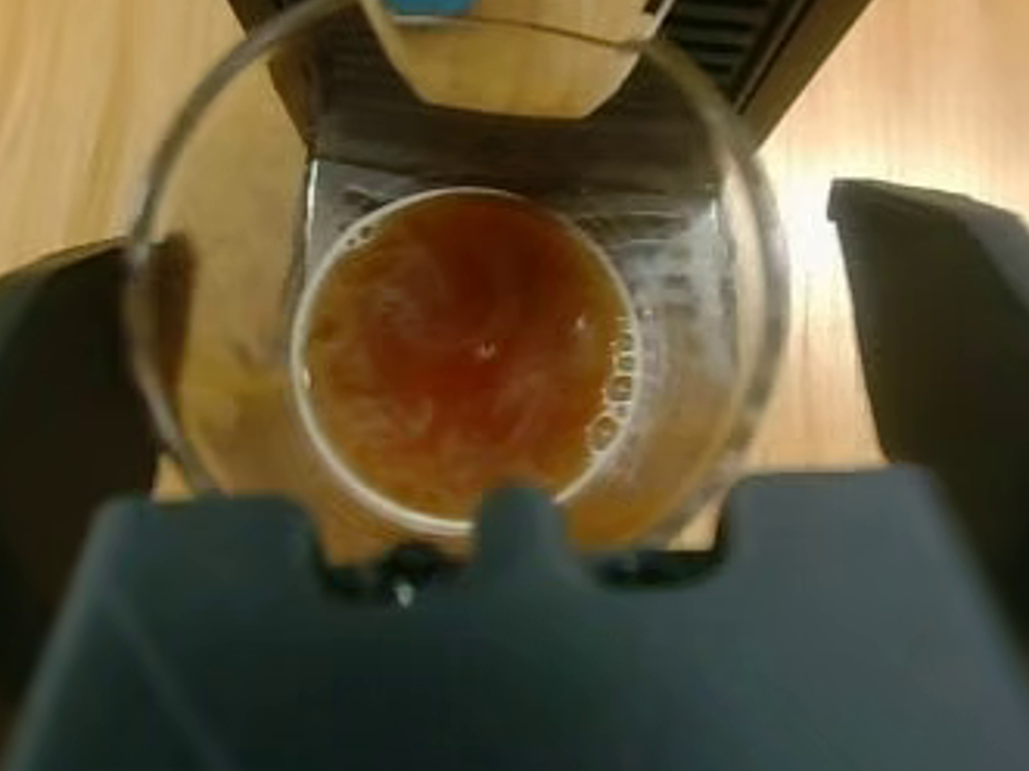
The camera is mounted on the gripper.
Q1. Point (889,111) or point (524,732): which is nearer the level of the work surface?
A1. point (889,111)

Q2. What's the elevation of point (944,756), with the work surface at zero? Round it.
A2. 6 inches

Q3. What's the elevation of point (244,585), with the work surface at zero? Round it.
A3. 6 inches

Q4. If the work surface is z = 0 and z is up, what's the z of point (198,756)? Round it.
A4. 6 inches

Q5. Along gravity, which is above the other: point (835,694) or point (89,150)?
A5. point (835,694)

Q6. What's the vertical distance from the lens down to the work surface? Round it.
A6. 8 inches

